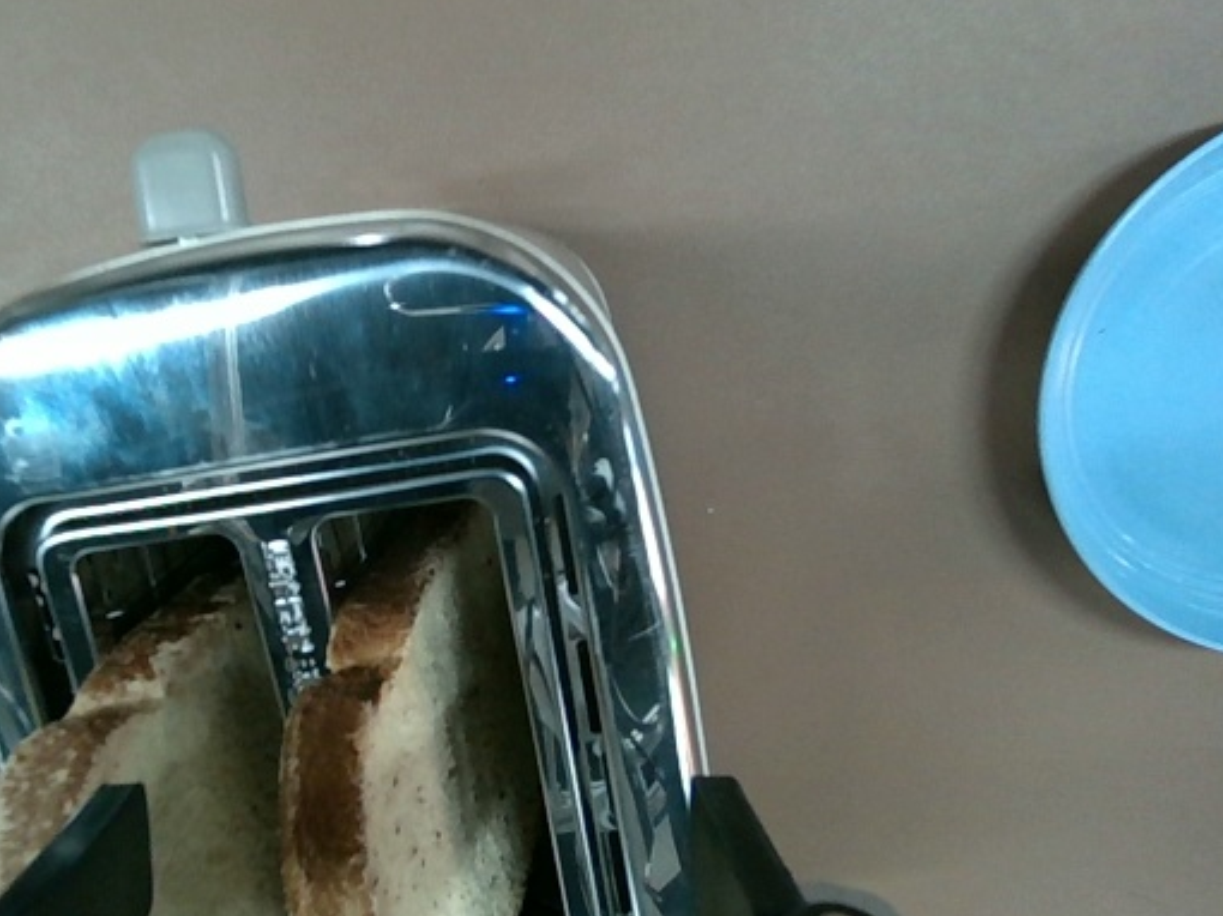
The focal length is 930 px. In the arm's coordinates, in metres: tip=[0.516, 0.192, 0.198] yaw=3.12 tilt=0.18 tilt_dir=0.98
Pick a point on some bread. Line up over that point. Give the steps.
Bread: pixel (408, 787)
Spot straight below the gripper: (436, 754)
Gap right in the picture ≈ -0.004 m
Gap up in the picture ≈ -0.002 m
Picture right, in the arm's axes = (cos(yaw), sin(yaw)) = (cos(3.12), sin(3.12)) = (-1.000, 0.022)
Picture up, in the arm's axes = (-sin(yaw), cos(yaw)) = (-0.022, -1.000)
Move = gap right × picture right + gap up × picture up = -0.004 × (-1.000, 0.022) + (-0.002) × (-0.022, -1.000) = (0.004, 0.002) m
Target = tip + move = (0.516, 0.192) + (0.004, 0.002) = (0.520, 0.194) m
Length of the move = √(0.004² + 0.002²) = 0.004 m
Lined up before moving (within 0.02 m)? 0.004 < 0.02, so yes
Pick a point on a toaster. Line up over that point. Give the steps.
Toaster: pixel (221, 401)
Spot straight below the gripper: (436, 754)
Gap right in the picture ≈ -0.040 m
Gap up in the picture ≈ 0.067 m
Picture right, in the arm's axes = (cos(yaw), sin(yaw)) = (cos(3.12), sin(3.12)) = (-1.000, 0.022)
Picture up, in the arm's axes = (-sin(yaw), cos(yaw)) = (-0.022, -1.000)
Move = gap right × picture right + gap up × picture up = -0.040 × (-1.000, 0.022) + 0.067 × (-0.022, -1.000) = (0.039, -0.068) m
Target = tip + move = (0.516, 0.192) + (0.039, -0.068) = (0.555, 0.124) m
Length of the move = √(0.039² + (-0.068)²) = 0.078 m
Lined up before moving (within 0.02 m)? 0.078 ≥ 0.02, so no
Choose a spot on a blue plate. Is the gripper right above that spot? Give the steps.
Blue plate: pixel (1142, 368)
Spot straight below the gripper: (436, 754)
Gap right in the picture ≈ 0.227 m
Gap up in the picture ≈ 0.045 m
Picture right, in the arm's axes = (cos(yaw), sin(yaw)) = (cos(3.12), sin(3.12)) = (-1.000, 0.022)
Picture up, in the arm's axes = (-sin(yaw), cos(yaw)) = (-0.022, -1.000)
Move = gap right × picture right + gap up × picture up = 0.227 × (-1.000, 0.022) + 0.045 × (-0.022, -1.000) = (-0.228, -0.040) m
Target = tip + move = (0.516, 0.192) + (-0.228, -0.040) = (0.288, 0.152) m
Length of the move = √((-0.228)² + (-0.040)²) = 0.231 m
Lined up (within 0.02 m)? 0.231 ≥ 0.02, so no
